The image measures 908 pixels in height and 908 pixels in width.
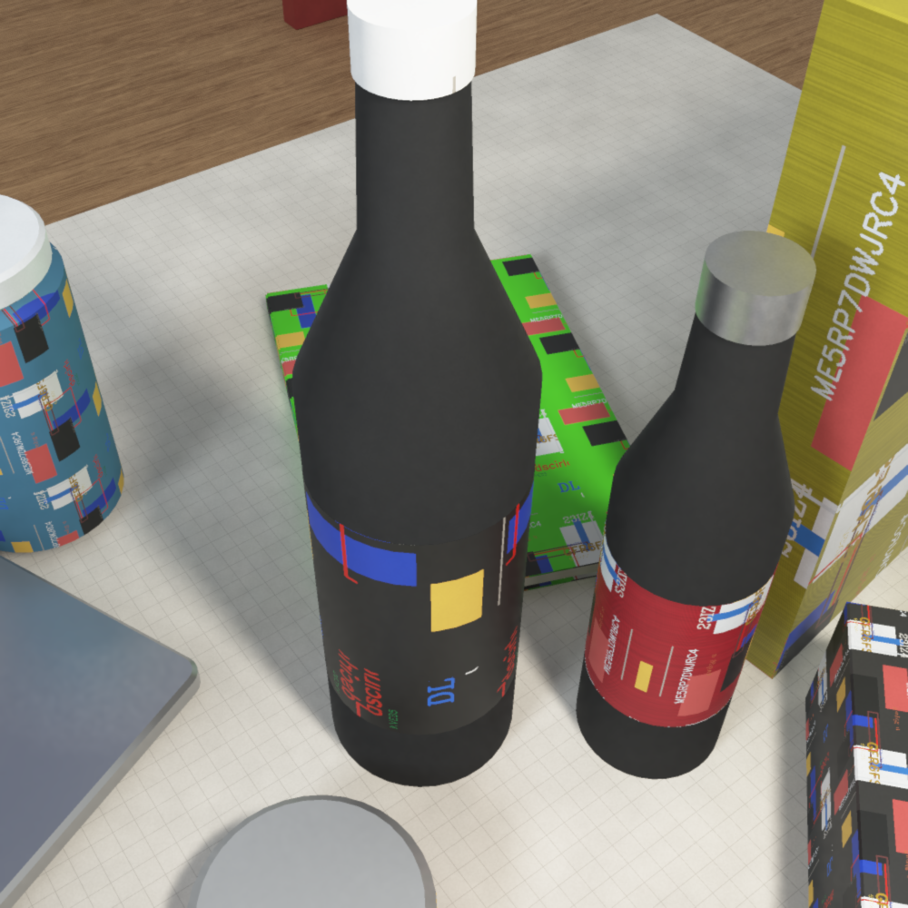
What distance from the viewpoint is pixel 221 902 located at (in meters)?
0.384

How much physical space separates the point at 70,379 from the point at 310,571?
0.136 metres

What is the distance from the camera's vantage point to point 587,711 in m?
0.455

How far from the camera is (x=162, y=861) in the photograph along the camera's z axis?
0.430 m

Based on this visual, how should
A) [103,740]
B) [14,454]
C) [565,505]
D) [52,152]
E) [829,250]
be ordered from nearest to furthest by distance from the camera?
[829,250], [103,740], [14,454], [565,505], [52,152]

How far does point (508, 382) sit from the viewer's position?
323 millimetres

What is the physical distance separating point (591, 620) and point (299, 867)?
0.137 meters

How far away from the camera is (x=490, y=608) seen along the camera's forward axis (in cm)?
38.2

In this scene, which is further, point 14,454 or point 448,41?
point 14,454

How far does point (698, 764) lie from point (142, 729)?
0.224 meters

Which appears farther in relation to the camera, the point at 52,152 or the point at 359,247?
the point at 52,152

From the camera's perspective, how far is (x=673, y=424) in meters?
0.348

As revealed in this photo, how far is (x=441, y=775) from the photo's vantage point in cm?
44.8

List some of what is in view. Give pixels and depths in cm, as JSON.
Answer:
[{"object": "bottle", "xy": [418, 421], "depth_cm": 31.4}]

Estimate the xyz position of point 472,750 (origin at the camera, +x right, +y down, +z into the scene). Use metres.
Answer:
(0.007, 0.116, 0.443)

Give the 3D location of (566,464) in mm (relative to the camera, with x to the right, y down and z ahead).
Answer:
(55, 5, 562)

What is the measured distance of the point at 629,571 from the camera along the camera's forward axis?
0.379 m

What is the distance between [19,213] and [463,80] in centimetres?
26.3
